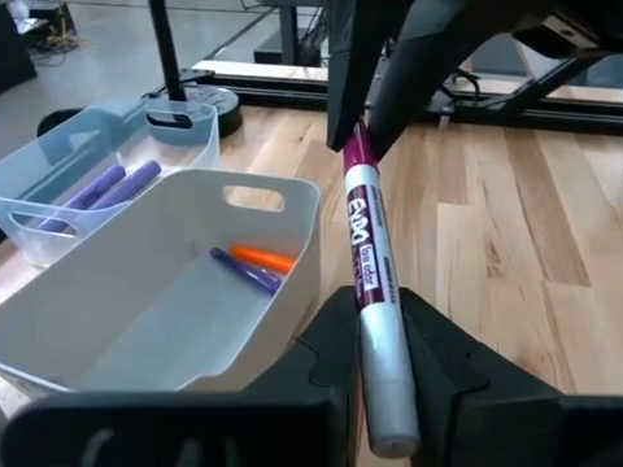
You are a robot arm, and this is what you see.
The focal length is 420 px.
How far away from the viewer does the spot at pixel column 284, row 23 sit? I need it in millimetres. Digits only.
1683

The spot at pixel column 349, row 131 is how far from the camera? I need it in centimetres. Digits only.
15.2

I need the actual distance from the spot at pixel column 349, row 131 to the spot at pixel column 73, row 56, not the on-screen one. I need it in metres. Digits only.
4.548

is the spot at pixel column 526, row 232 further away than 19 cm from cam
Yes

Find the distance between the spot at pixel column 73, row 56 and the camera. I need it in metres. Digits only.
3.875

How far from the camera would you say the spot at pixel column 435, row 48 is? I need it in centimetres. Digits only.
14.6

